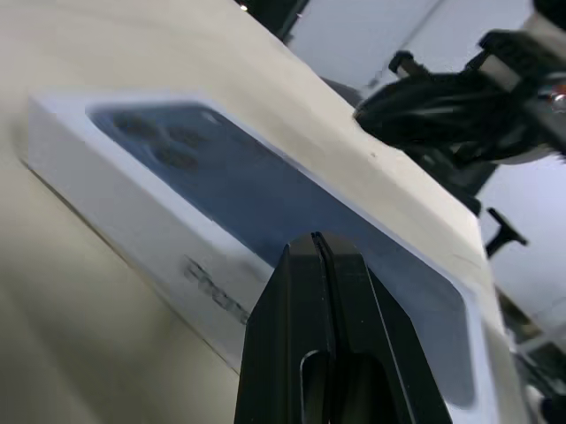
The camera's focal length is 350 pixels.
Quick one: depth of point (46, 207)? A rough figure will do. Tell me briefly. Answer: Somewhere near 132 millimetres.
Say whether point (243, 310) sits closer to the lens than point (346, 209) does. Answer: Yes.
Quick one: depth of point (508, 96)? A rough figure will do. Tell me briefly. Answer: It's roughly 153 millimetres from the lens.
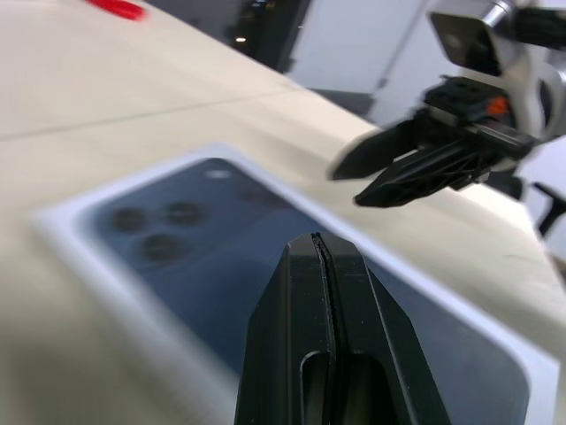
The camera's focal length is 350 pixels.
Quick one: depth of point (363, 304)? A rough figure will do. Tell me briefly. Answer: Somewhere near 64 millimetres.
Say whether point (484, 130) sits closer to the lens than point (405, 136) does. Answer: Yes.
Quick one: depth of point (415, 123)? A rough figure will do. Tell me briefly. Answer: It's roughly 215 millimetres from the lens.
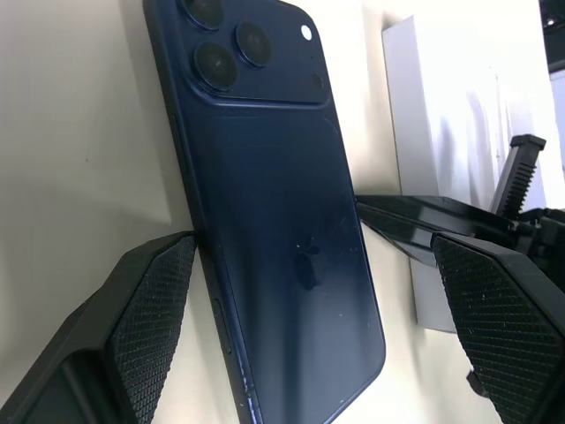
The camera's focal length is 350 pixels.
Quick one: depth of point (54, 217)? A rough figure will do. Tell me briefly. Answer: Somewhere near 82 millimetres.
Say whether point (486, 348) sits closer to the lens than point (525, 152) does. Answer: Yes.
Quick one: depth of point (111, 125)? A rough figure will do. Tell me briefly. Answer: It's roughly 93 millimetres from the lens.
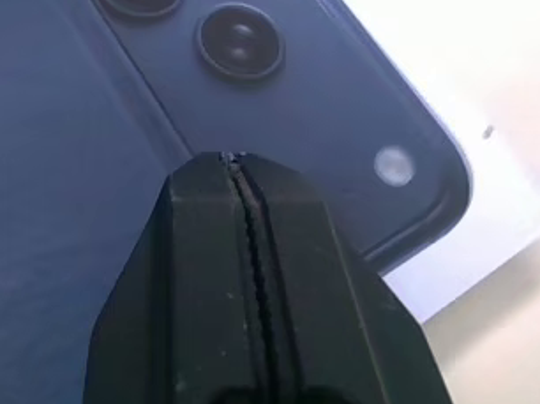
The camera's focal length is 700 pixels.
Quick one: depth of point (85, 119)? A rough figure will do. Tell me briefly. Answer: Somewhere near 110 millimetres.
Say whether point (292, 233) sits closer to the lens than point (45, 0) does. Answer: Yes.
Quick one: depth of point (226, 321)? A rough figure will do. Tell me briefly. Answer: It's roughly 65 millimetres from the lens.
